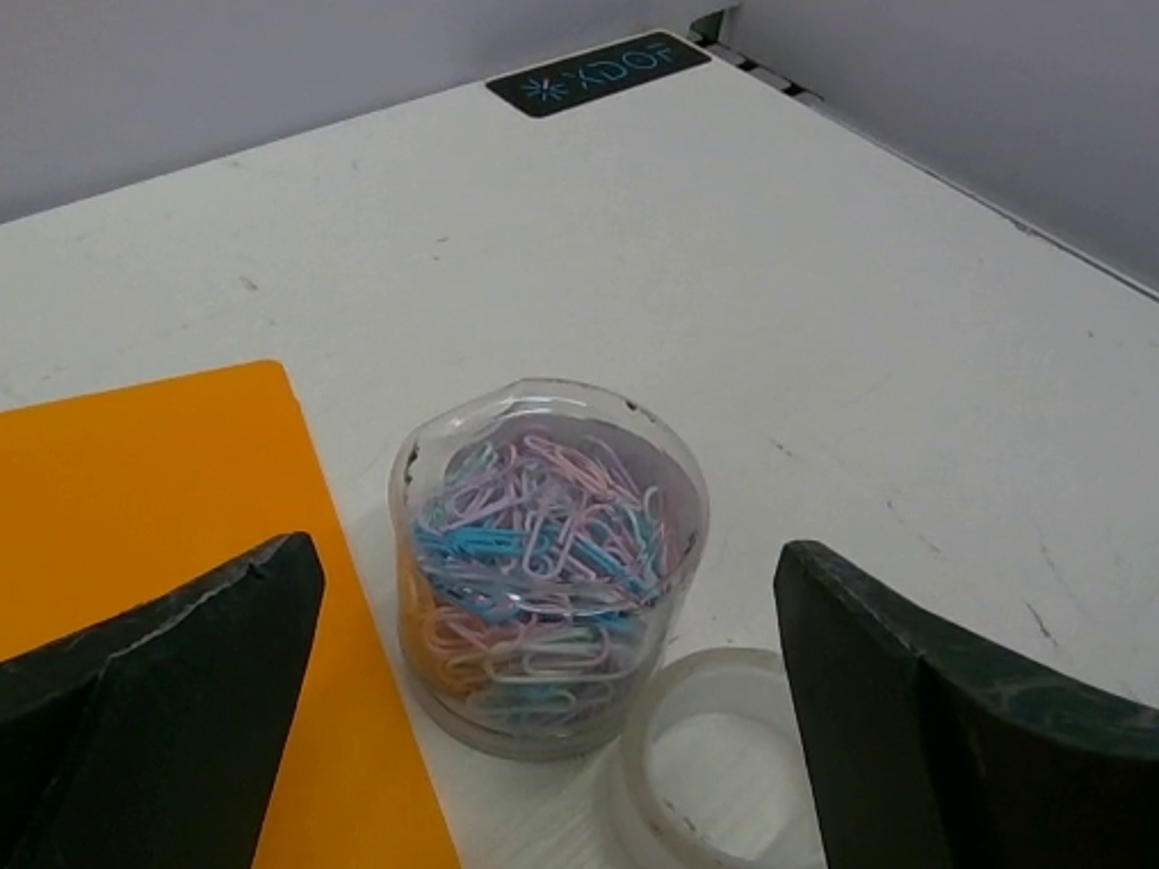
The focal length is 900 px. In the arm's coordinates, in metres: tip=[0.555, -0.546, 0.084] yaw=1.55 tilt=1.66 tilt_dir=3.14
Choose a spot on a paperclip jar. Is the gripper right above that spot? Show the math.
Paperclip jar: pixel (550, 507)
Going straight down, the gripper lands at: (538, 593)
Gap right in the picture ≈ 0.001 m
Gap up in the picture ≈ 0.018 m
Picture right, in the arm's axes = (cos(yaw), sin(yaw)) = (cos(1.55), sin(1.55)) = (0.021, 1.000)
Picture up, in the arm's axes = (-sin(yaw), cos(yaw)) = (-1.000, 0.021)
Move = gap right × picture right + gap up × picture up = 0.001 × (0.021, 1.000) + 0.018 × (-1.000, 0.021) = (-0.018, 0.001) m
Goal = tip + move = (0.555, -0.546) + (-0.018, 0.001) = (0.537, -0.545) m
Distance to move = √((-0.018)² + 0.001²) = 0.018 m
Lined up (within 0.02 m)? 0.018 < 0.02, so yes
